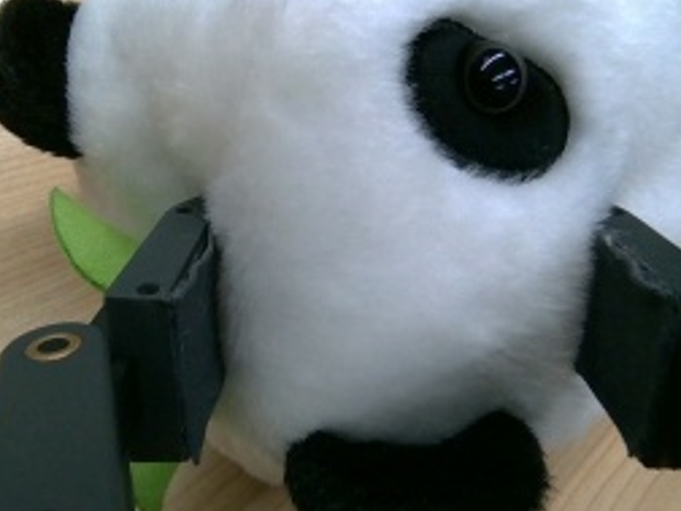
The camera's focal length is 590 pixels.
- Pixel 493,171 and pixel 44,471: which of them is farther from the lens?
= pixel 493,171
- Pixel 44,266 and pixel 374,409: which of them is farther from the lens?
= pixel 44,266
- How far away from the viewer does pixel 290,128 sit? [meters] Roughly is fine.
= 0.07
